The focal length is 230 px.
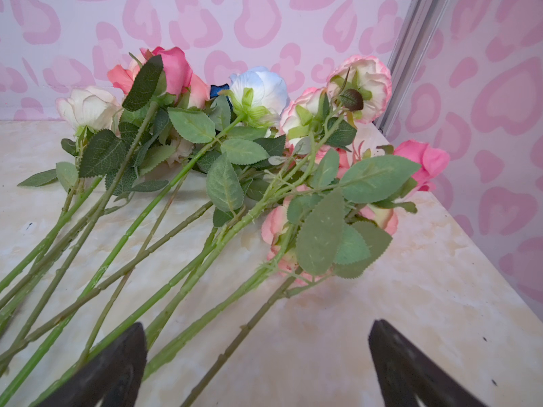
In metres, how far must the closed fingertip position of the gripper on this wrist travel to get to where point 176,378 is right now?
0.099

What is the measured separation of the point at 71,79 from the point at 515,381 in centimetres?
61.1

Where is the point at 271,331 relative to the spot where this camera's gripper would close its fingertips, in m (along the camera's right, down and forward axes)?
(0.007, 0.041, 0.081)

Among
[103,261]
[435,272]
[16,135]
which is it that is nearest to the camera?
[103,261]

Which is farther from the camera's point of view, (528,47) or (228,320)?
(528,47)

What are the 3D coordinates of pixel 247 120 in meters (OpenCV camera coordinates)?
(-0.031, -0.097, 0.283)

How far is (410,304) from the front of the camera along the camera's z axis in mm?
202

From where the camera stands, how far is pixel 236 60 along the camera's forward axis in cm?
37.2

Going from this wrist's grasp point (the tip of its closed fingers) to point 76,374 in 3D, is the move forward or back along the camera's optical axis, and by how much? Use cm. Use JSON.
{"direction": "back", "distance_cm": 3.0}

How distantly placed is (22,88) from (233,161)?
40.4 centimetres

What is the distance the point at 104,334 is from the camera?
161mm

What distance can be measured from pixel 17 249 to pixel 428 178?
1.203 ft

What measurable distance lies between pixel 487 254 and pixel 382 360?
0.311 meters

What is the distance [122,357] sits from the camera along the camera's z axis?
0.074 m

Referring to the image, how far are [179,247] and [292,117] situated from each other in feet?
0.610

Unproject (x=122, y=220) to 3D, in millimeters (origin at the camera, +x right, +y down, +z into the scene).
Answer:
(-158, 17, 231)

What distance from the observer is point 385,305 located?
0.199m

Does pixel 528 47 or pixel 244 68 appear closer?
pixel 528 47

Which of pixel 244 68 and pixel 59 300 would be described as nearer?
pixel 59 300

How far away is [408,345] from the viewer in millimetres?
79

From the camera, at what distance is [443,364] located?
0.174 metres

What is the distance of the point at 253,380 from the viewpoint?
0.502 ft

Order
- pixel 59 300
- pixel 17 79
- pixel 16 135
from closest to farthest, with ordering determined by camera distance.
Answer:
pixel 59 300, pixel 16 135, pixel 17 79

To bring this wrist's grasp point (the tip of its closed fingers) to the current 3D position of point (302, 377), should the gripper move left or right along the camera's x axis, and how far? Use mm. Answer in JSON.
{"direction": "right", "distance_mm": 28}

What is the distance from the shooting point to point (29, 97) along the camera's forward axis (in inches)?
14.03

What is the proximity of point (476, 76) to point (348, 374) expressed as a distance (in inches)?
14.36

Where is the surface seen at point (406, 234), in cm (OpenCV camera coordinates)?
(14.4, 3.2, 25.4)
